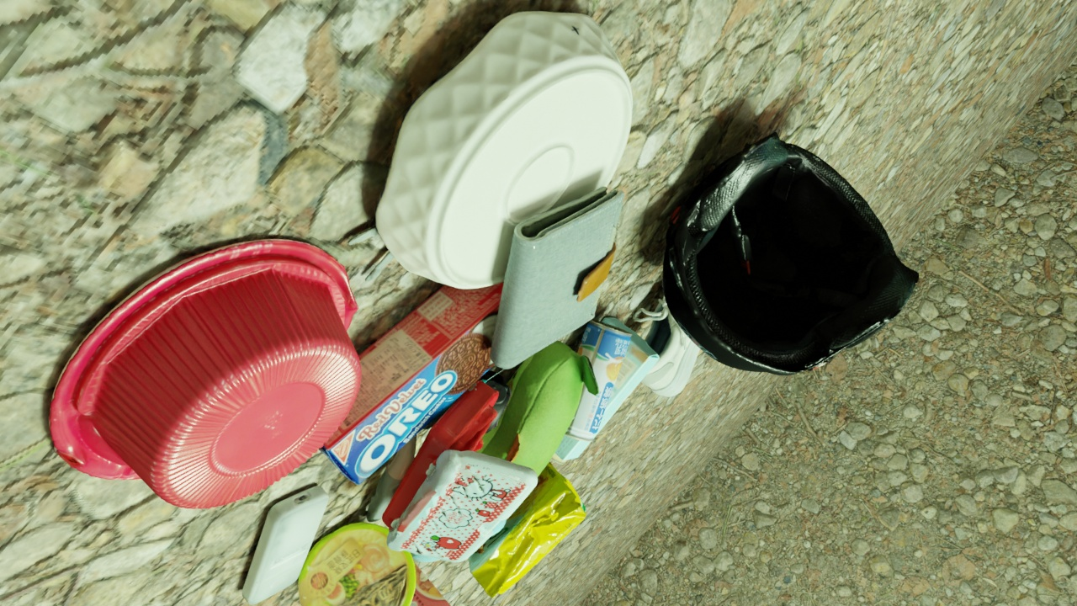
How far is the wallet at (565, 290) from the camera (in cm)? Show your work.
Edge pixels: (620, 192), (497, 366)
Physical size across the line of sight ≈ 15.8 cm
Apparent size = √((620 - 497)² + (366 - 192)²) = 213 px
Focal length ≈ 770 px
Depth = focal length · physical size / apparent size = 770 · 15.8 / 213 = 57.1 cm
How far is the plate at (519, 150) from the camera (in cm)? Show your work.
Edge pixels: (391, 253), (612, 47)
Physical size across the line of sight ≈ 20.1 cm
Apparent size = √((612 - 391)² + (253 - 47)²) = 302 px
Depth = focal length · physical size / apparent size = 770 · 20.1 / 302 = 51.2 cm
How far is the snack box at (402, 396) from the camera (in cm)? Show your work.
Edge pixels: (324, 450), (500, 298)
Physical size across the line of sight ≈ 18.0 cm
Apparent size = √((500 - 324)² + (450 - 298)²) = 233 px
Depth = focal length · physical size / apparent size = 770 · 18.0 / 233 = 59.5 cm
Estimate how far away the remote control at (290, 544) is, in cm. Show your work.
Edge pixels: (306, 488), (260, 601)
Physical size across the line of sight ≈ 11.0 cm
Apparent size = √((306 - 260)² + (601 - 488)²) = 122 px
Depth = focal length · physical size / apparent size = 770 · 11.0 / 122 = 69.4 cm
